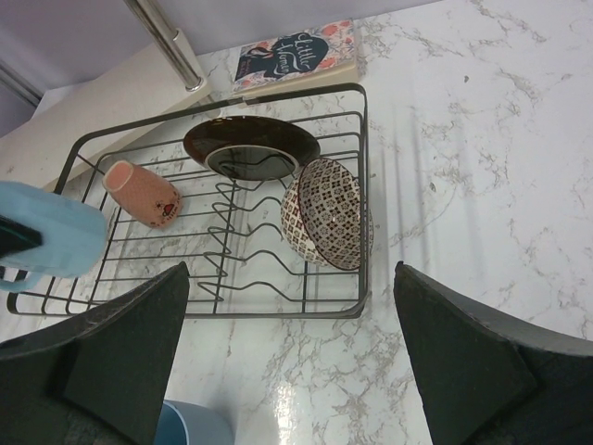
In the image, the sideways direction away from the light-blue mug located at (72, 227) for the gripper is right.
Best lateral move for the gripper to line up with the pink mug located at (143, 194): left.
